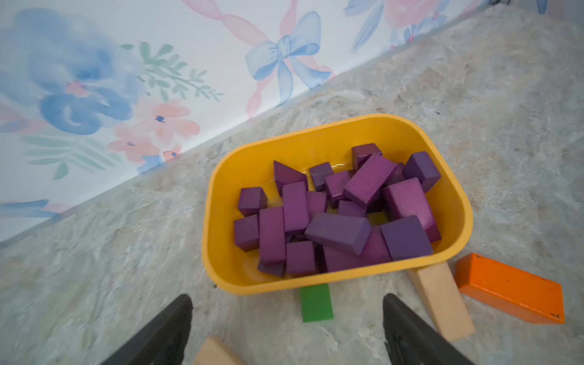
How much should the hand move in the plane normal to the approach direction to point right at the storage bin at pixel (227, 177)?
Left by 7.6 cm, down by 2.0 cm

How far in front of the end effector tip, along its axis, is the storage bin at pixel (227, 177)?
Around 17.2 cm

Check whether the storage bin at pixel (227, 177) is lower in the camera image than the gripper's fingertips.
No

